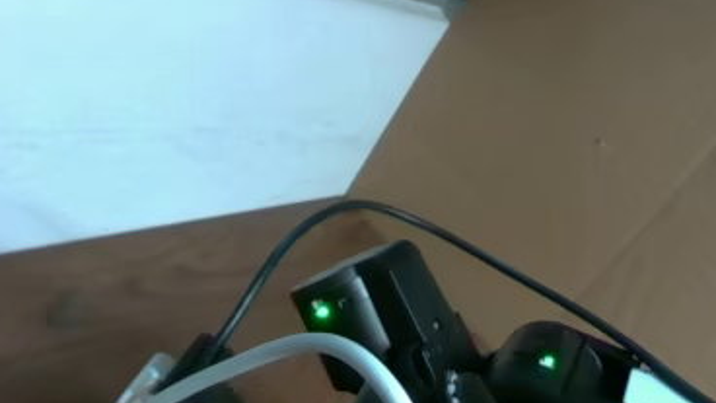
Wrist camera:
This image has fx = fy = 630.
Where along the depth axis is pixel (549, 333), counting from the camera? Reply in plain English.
Its depth is about 31.8 centimeters.
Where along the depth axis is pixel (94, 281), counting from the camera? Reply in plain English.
Its depth is about 71.0 centimeters.
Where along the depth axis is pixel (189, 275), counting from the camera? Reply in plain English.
Its depth is about 78.9 centimeters.
